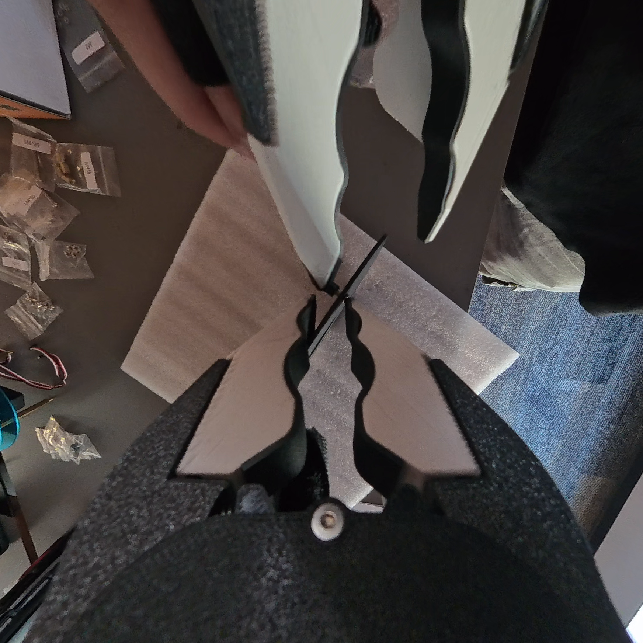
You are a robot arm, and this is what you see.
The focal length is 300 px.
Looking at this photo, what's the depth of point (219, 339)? 31.2 cm
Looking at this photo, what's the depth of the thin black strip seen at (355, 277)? 18.9 cm
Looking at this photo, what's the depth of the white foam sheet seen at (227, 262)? 28.6 cm
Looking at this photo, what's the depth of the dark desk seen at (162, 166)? 27.3 cm
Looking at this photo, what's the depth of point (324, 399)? 31.0 cm
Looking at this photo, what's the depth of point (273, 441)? 6.9 cm
